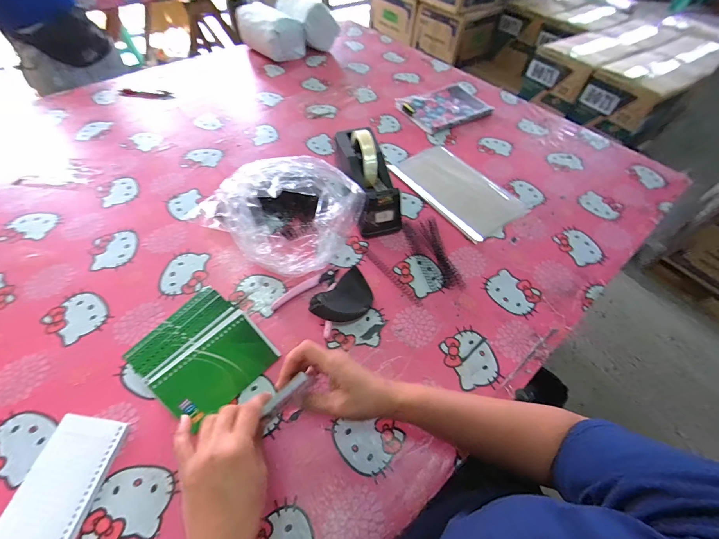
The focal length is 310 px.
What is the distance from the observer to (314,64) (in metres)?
0.943

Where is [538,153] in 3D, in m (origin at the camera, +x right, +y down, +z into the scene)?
(0.412, -0.269, 0.705)

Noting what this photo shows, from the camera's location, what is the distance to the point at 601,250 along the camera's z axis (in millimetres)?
553

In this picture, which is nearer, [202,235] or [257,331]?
[257,331]

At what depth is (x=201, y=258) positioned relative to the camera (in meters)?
0.519

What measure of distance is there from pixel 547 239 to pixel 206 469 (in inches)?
24.32

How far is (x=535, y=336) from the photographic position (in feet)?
1.515

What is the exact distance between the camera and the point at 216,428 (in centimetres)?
28.3

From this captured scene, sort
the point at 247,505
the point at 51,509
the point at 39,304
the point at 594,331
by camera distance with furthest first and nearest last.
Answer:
the point at 594,331 → the point at 39,304 → the point at 51,509 → the point at 247,505

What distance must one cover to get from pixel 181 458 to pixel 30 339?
0.341 meters

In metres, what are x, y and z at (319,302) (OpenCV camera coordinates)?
(-0.057, 0.048, 0.439)

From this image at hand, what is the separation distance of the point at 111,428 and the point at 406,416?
0.352 meters

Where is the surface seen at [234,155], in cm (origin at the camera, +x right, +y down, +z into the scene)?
(-27.5, -25.0, 67.5)

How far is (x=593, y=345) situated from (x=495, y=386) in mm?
1231

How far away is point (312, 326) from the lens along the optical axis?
45.1 centimetres

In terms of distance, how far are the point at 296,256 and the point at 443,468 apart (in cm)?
35.7

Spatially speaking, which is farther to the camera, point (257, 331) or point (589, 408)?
point (589, 408)

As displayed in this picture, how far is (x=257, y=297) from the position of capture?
47.9cm

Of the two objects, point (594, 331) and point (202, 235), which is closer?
point (202, 235)

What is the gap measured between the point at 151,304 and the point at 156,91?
0.673 metres

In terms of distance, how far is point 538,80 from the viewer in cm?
137.2

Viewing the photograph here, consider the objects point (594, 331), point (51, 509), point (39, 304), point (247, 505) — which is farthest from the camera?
point (594, 331)

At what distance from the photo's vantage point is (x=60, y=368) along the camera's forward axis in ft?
1.349
